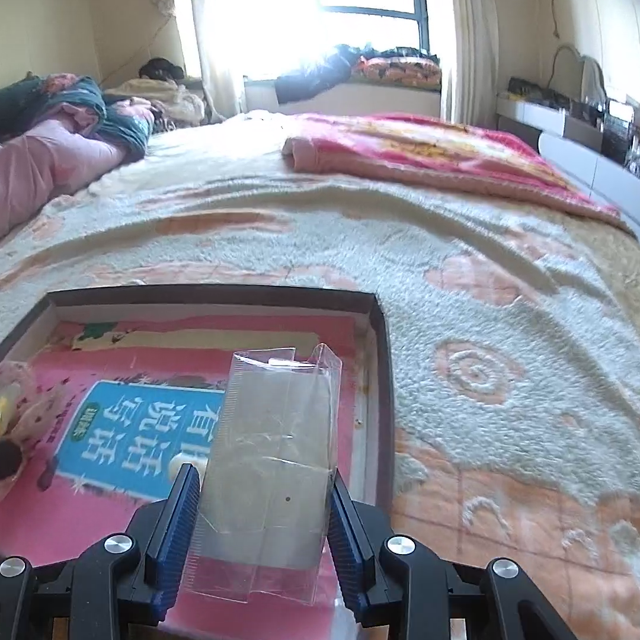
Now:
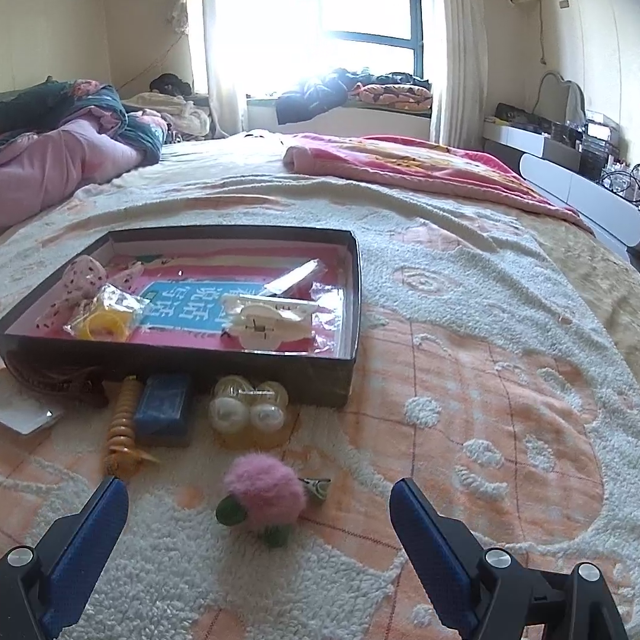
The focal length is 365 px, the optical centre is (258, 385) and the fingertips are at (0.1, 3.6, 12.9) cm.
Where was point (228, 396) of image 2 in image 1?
out of view
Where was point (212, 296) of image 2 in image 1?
[169, 422]
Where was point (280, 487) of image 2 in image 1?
out of view
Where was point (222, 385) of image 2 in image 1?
out of view
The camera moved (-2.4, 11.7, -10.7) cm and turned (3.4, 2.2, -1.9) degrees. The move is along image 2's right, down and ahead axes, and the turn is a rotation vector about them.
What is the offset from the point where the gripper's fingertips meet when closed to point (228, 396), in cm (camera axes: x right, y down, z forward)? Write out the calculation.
Match in image 1: out of view, so can't triangulate
Estimated depth ~ 20.1 cm
Right of the camera = (x - centre x) * depth / focal length = (228 - 258) * 20.1 / 365 = -1.7 cm
Down from the camera = (y - centre y) * depth / focal length = (396 - 385) * 20.1 / 365 = 0.6 cm
From the fingertips = (right, down, depth) - fingertips = (-1.7, 0.6, 20.1) - (0.1, 3.6, 12.9) = (-1.8, -3.0, 7.2) cm
Between the fingers? no
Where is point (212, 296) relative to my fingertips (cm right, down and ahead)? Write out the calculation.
Match in image 1: (169, 422)
Lens distortion: small
With the camera's turn undone = (169, 422) rotated by (-3.4, -2.2, 1.9) degrees = (152, 441)
Parallax in y = 441 - 296 = 145 px
Pixels from centre = 441 - 385 = 56 px
Depth = (focal length * move down - pixels from centre * move ahead) / parallax = (365 * 11.7 - 56 * (-10.7)) / 145 = (4270.5 - (-599.2)) / 145 = 4869.7 / 145 = 33.6 cm
Right of the camera ~ -4.3 cm
Down from the camera ~ -8.5 cm
From the fingertips = (right, down, depth) - fingertips = (-4.3, -8.5, 33.6) - (0.1, 3.6, 12.9) = (-4.4, -12.1, 20.7) cm
Between the fingers? no
